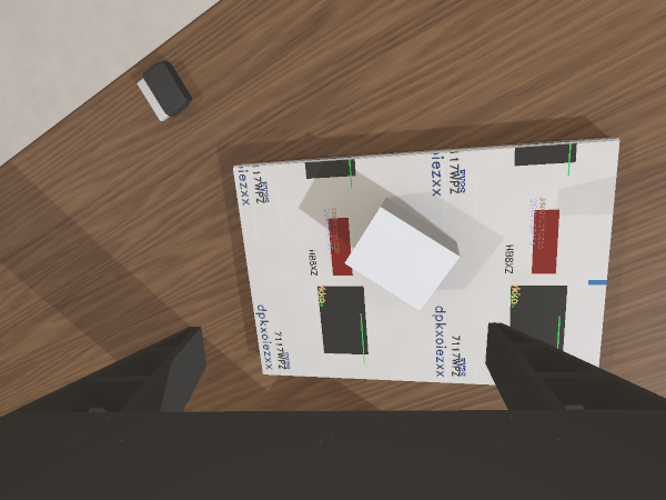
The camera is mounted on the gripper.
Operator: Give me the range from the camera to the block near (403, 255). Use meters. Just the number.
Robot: 0.239
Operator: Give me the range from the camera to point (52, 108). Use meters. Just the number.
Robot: 1.316
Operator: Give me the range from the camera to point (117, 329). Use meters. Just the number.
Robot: 0.358
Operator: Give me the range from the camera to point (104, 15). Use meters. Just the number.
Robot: 1.198
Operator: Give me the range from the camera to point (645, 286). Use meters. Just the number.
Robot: 0.260
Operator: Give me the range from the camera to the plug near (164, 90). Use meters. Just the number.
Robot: 0.279
